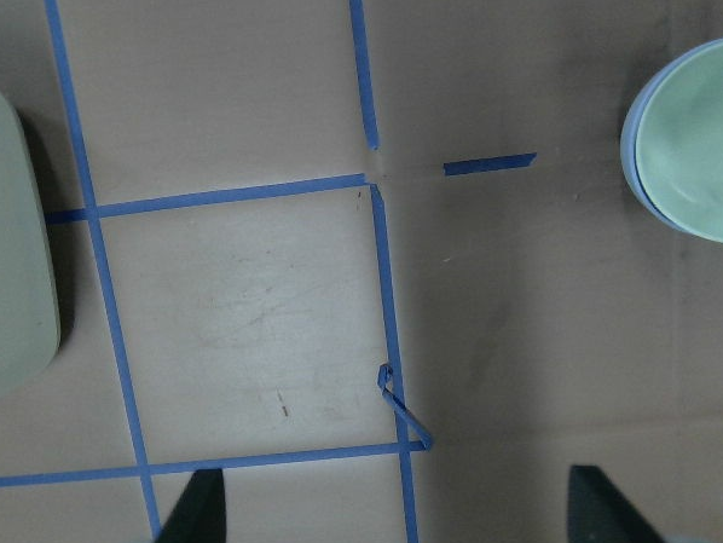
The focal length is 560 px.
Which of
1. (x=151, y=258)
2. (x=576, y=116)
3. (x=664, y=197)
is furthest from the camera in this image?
(x=151, y=258)

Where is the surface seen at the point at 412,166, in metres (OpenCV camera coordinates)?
(0.042, -0.086, 0.456)

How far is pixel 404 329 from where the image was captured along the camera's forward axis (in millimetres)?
483

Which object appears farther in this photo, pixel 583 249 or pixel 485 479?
pixel 485 479

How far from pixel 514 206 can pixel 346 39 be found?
18.9 centimetres

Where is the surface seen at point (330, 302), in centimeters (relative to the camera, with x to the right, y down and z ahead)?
(-2.7, 2.7, 48.1)

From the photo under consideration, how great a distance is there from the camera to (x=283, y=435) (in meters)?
0.507

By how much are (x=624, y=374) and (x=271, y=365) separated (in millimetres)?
306

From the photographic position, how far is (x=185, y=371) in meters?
0.498

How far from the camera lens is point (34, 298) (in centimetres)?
46.1

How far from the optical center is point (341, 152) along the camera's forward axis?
0.456 meters

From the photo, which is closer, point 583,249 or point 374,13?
point 374,13

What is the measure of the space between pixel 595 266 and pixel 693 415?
16.2 centimetres

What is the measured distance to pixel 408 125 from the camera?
450 millimetres

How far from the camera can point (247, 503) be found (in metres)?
0.522

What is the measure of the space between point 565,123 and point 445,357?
21.6cm

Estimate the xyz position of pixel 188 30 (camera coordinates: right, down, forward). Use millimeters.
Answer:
(-138, -191, 442)

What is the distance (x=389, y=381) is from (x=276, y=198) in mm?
186

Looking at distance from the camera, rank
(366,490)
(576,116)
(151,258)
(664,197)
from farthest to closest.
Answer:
(366,490) > (151,258) > (576,116) > (664,197)

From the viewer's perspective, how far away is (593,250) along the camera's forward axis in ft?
1.522

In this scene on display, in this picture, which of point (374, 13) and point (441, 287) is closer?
point (374, 13)

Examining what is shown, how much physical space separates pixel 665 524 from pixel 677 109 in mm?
366

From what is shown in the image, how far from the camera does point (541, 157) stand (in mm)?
451
